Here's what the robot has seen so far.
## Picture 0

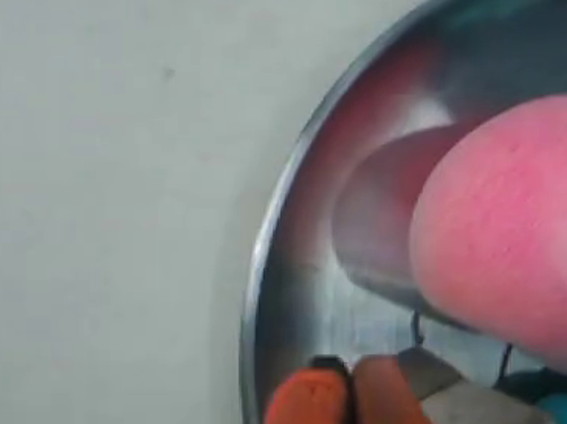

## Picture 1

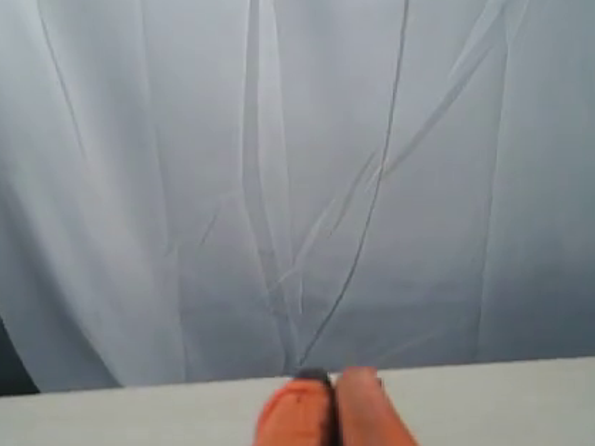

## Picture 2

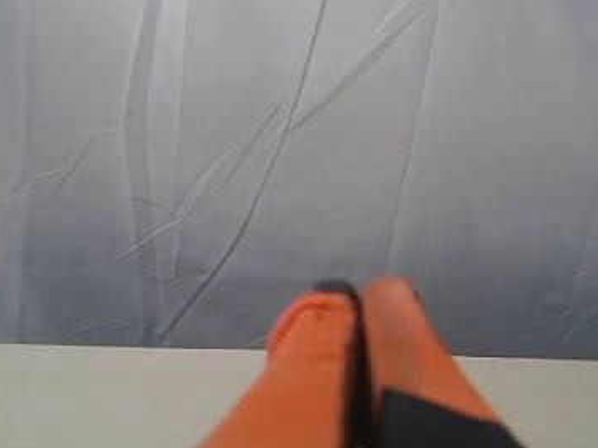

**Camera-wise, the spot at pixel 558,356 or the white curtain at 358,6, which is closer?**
the white curtain at 358,6

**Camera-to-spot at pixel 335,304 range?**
4.2 inches

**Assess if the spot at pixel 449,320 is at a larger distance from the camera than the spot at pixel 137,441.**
yes

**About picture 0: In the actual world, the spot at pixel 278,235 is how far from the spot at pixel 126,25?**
3.0 inches

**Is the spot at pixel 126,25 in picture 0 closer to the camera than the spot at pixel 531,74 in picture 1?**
yes

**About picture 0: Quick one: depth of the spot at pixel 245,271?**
9.1 inches

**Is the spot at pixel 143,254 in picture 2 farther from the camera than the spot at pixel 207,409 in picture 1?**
yes

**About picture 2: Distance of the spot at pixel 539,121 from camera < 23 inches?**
no

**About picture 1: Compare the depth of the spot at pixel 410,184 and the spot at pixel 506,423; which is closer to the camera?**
the spot at pixel 506,423

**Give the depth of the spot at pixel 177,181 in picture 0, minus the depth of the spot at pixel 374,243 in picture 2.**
-30.5 inches

